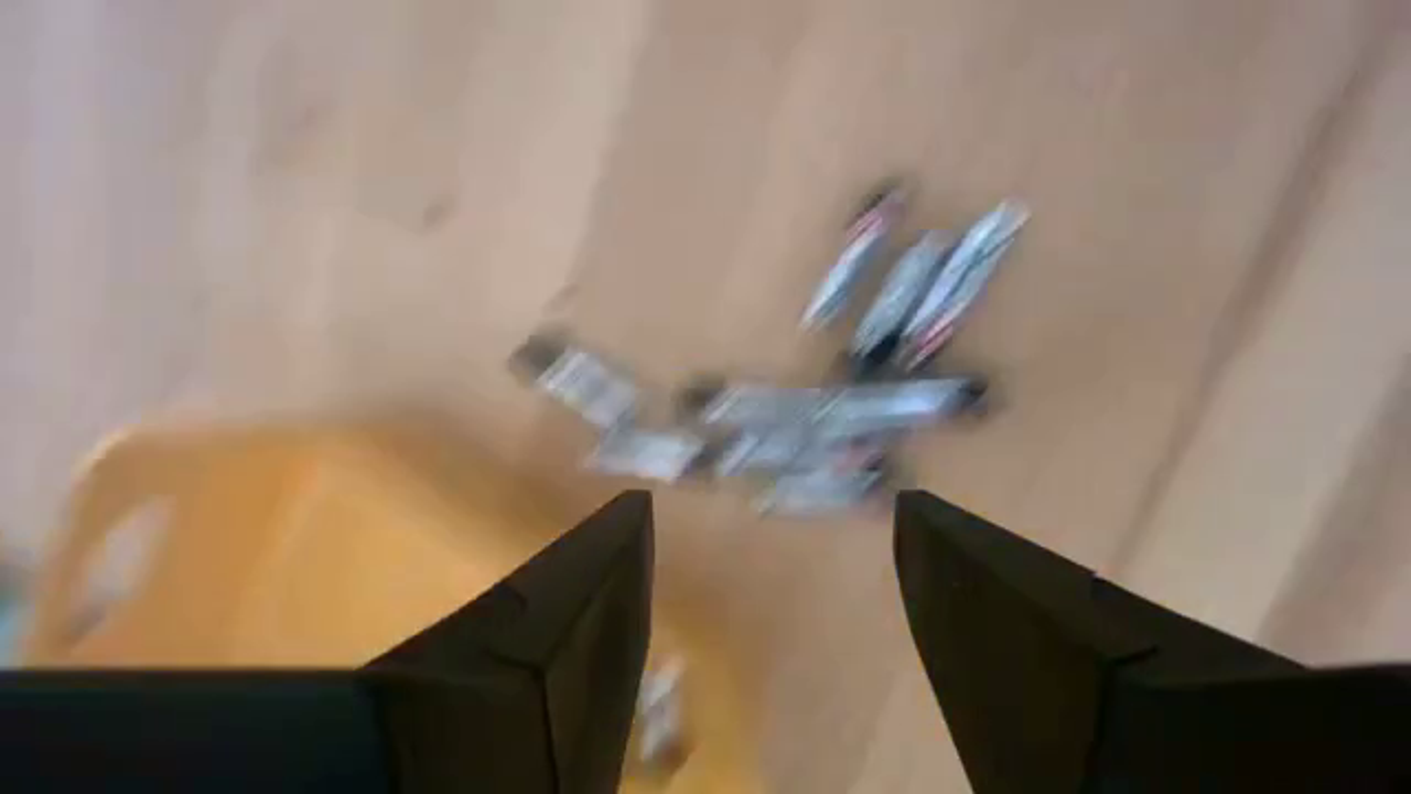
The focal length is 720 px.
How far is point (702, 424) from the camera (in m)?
0.220
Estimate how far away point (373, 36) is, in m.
0.216
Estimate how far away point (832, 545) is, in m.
0.220
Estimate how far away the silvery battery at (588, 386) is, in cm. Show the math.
Real span ≈ 4.0 cm
Edges: (525, 344), (632, 415)
Span in the image = √((632 - 525)² + (415 - 344)²) = 128 px
Distance = focal length × real span / span in the image = 720 × 4.0 / 128 = 22.5 cm
